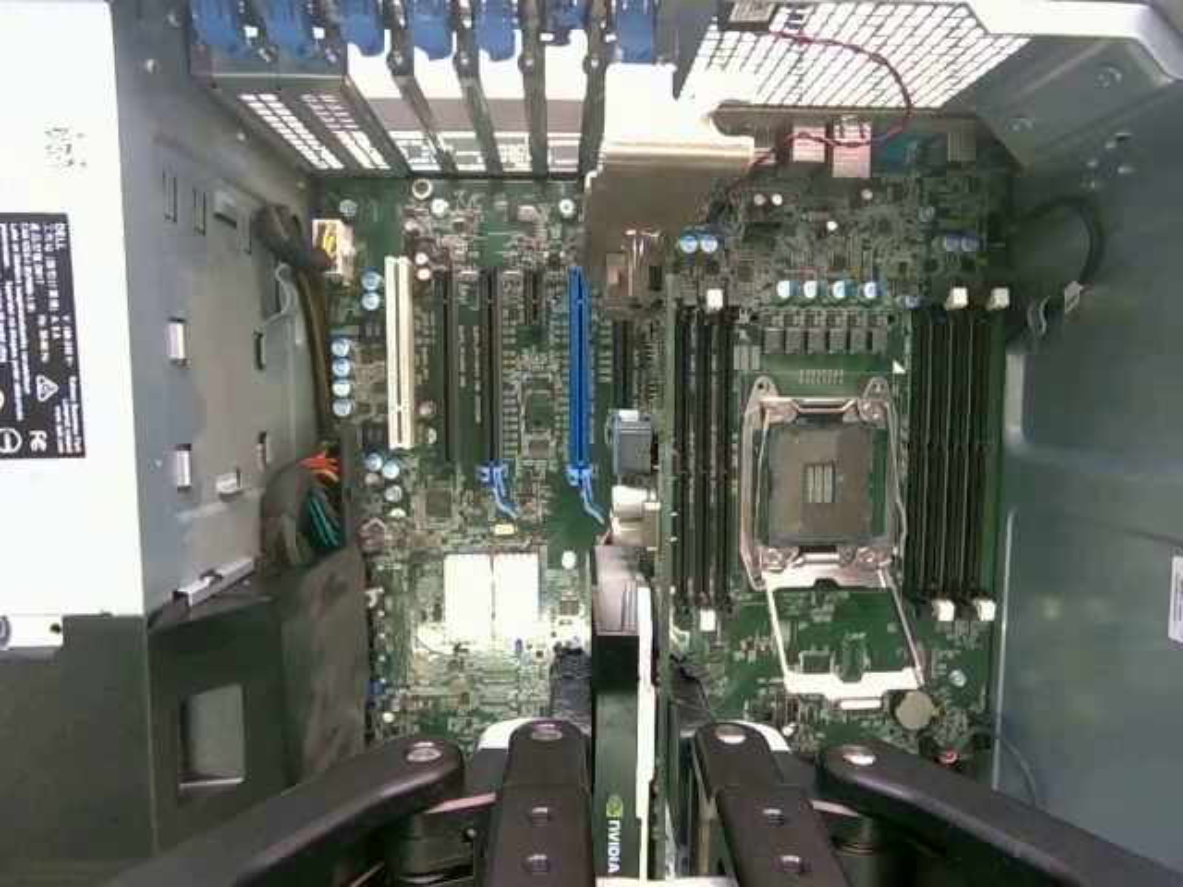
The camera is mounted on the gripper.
the CPU socket near [819, 475] grasp width (inches) = 3
